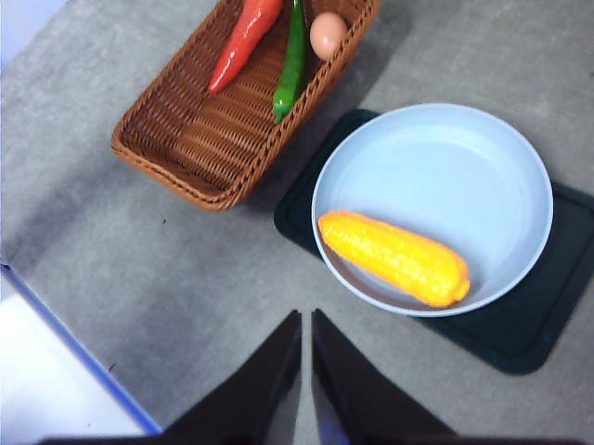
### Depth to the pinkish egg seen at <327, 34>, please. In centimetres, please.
45.4 centimetres

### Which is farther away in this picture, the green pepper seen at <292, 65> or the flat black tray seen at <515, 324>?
the green pepper

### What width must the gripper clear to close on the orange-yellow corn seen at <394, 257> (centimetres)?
4.5 centimetres

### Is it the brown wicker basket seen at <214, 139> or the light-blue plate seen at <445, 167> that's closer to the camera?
the light-blue plate

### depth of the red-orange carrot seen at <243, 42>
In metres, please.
0.489 metres

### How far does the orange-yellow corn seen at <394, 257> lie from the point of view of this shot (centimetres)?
33.2 centimetres

